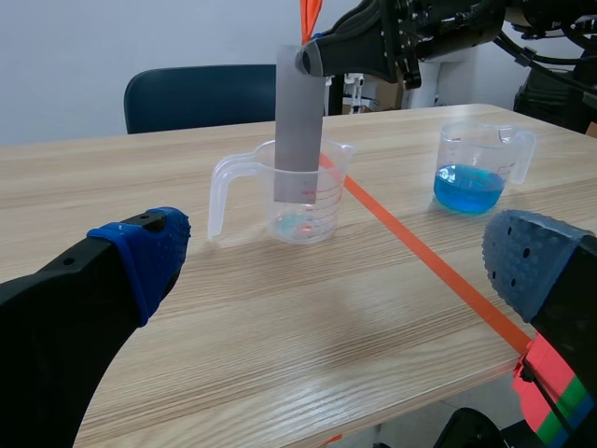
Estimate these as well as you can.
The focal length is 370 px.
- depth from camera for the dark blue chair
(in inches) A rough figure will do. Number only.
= 29
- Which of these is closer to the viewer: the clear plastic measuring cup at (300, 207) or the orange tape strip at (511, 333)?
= orange tape strip
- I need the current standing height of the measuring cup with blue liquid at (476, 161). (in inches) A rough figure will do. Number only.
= 3
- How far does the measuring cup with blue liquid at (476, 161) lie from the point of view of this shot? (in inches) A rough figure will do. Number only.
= 16
